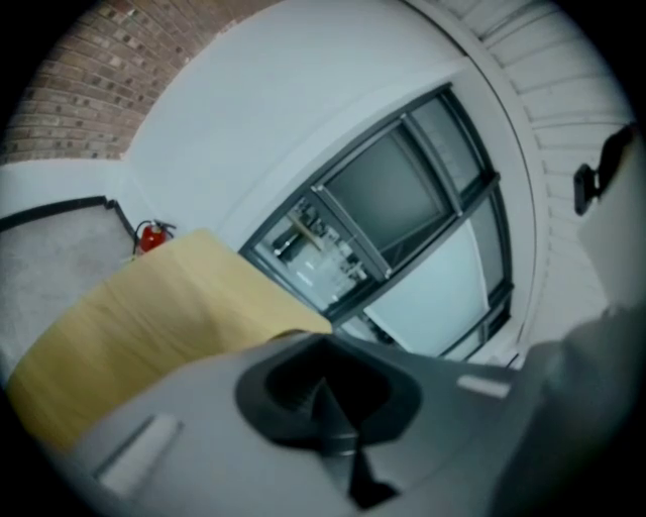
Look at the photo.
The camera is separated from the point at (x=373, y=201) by one thousand one hundred thirty-one millimetres.
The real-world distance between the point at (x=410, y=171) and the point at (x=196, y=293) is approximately one thousand four hundred twelve millimetres.
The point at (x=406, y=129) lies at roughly seven hundred ninety millimetres from the camera.
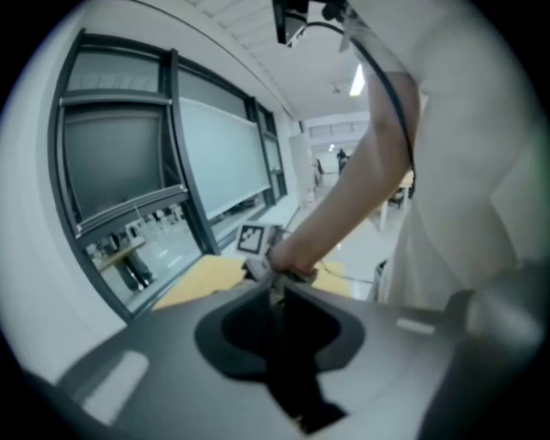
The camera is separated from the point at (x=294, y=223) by two thousand four hundred sixty-seven millimetres.
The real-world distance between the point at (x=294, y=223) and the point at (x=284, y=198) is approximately seven hundred seventy-seven millimetres.
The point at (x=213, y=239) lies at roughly one thousand one hundred thirty-five millimetres from the camera.
